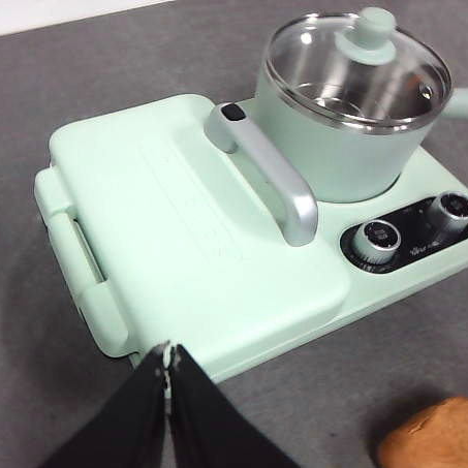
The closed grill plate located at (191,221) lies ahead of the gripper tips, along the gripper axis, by 24.4 cm.
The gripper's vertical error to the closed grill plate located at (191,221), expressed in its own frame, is 3.7 cm down.
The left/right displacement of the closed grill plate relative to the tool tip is 1.7 cm right.
